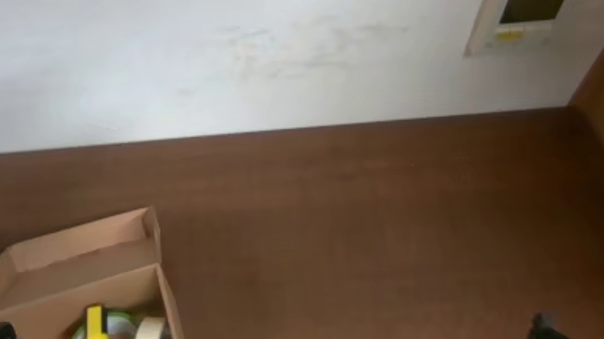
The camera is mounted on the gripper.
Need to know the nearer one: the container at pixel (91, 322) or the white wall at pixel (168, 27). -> container
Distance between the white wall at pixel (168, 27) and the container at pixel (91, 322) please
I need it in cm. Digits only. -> 37.9
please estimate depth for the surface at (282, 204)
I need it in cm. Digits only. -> 75.0
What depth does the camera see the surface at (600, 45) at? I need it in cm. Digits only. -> 77.9
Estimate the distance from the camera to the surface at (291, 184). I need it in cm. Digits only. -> 77.3
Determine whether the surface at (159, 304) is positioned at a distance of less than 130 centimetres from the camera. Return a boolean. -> True
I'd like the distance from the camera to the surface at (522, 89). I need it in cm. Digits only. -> 84.4
